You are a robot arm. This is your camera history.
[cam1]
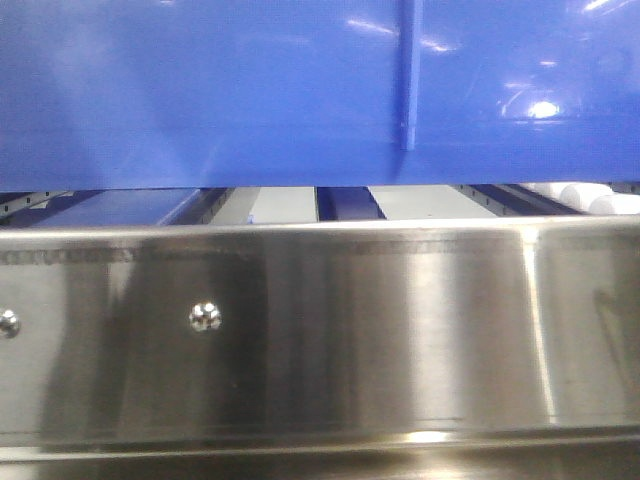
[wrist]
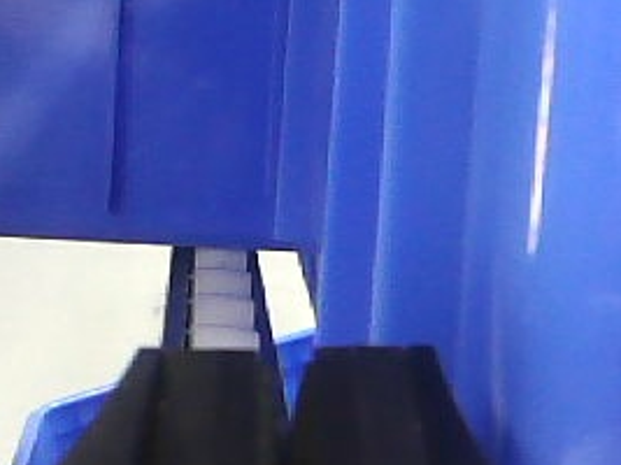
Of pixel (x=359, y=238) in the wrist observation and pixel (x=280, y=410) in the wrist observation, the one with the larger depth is pixel (x=359, y=238) in the wrist observation.
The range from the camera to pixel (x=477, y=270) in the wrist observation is 5.5 inches.
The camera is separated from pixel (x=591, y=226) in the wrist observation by 4.7 inches.
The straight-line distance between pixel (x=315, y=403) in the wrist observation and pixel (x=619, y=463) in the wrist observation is 1.3 inches.
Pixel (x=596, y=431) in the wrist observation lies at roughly 4.7 inches from the camera.
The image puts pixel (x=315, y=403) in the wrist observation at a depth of 4.3 inches.
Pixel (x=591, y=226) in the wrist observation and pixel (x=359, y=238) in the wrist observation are 5.2 inches apart.
